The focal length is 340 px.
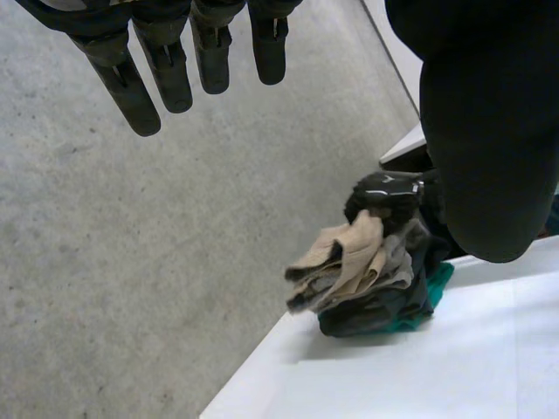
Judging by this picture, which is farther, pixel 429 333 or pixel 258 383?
pixel 258 383

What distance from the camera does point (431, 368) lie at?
17.88 inches

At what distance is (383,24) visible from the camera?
2.283m

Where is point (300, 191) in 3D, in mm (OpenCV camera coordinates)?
(65, -70, 1149)

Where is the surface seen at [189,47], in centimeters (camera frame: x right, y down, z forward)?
(-25.5, -46.5, 96.0)

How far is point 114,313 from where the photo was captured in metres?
0.613

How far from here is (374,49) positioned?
229.6cm

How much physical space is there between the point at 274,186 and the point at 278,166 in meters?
0.082

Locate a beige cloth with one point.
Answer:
(349, 257)

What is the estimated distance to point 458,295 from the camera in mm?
574

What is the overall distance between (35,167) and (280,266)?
2.013ft

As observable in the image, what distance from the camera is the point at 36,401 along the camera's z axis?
499mm

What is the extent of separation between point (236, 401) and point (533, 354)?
0.484 m

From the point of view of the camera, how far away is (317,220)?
1.168 meters

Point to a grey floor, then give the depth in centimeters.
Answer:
[132, 263], 66.6 centimeters

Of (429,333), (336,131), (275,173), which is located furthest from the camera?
(336,131)

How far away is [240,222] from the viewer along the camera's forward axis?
0.909m

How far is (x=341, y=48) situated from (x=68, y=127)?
158.4 centimetres

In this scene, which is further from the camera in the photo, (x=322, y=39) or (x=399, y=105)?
(x=399, y=105)
